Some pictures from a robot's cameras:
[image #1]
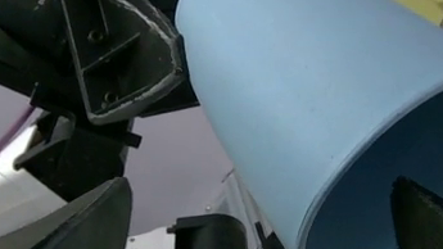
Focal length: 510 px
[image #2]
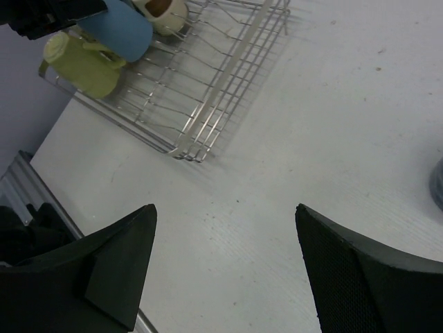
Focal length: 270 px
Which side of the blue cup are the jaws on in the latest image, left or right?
Right.

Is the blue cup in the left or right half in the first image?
Right.

